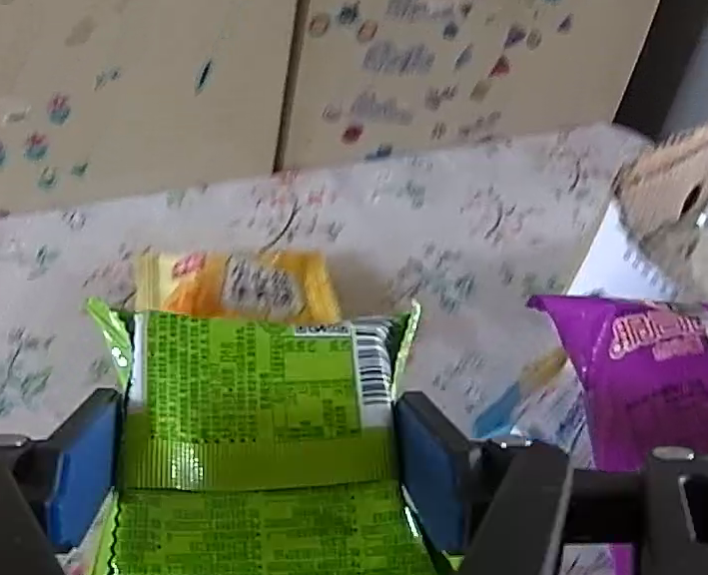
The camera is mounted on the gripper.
The z-distance from the camera to the surface at (166, 353) is 14.4 centimetres.
The 3D distance between the surface at (394, 557) and the surface at (120, 552) comes to 5.1 centimetres.
The surface at (33, 212) lies at roughly 34.0 centimetres from the camera.
